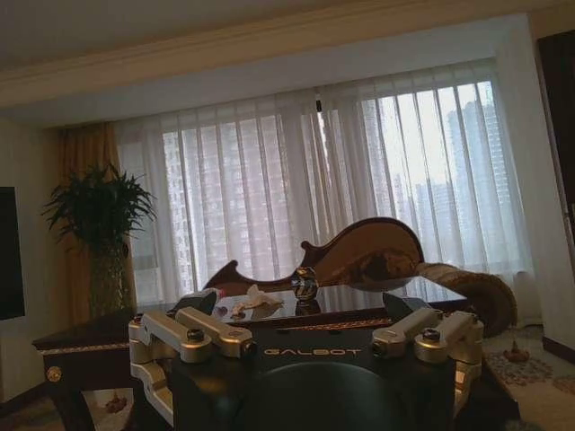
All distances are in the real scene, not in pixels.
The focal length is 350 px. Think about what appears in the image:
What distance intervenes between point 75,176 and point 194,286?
131.9 centimetres

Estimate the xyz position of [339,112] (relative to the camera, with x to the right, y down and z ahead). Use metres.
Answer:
(0.518, -0.963, 3.209)

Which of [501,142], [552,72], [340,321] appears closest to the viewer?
[340,321]

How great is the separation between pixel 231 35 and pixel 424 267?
196.9 centimetres

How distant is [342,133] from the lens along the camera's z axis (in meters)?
3.197

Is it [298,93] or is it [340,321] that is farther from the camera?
[298,93]

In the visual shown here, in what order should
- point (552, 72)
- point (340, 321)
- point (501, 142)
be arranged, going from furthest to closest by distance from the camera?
point (501, 142) → point (552, 72) → point (340, 321)

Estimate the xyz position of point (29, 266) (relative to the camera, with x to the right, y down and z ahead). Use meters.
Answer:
(-2.071, 0.396, 2.855)

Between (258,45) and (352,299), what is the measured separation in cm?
196.1

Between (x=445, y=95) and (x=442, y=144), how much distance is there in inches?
17.22

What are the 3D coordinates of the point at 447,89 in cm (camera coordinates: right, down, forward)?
(146.6, -114.2, 309.4)

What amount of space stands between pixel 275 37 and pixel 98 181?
160.9 cm

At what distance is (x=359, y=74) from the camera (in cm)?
288.0

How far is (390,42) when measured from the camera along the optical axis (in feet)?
7.661

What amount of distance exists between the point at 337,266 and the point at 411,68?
5.743 ft

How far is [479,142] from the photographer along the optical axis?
3035 millimetres

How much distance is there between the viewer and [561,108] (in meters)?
2.018

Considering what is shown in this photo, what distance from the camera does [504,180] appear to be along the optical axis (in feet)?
9.827

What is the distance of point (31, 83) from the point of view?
8.310 feet

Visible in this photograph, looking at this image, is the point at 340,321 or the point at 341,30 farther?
the point at 341,30

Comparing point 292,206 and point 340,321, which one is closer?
point 340,321

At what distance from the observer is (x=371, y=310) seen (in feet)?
2.861

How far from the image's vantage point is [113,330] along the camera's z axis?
94.0cm
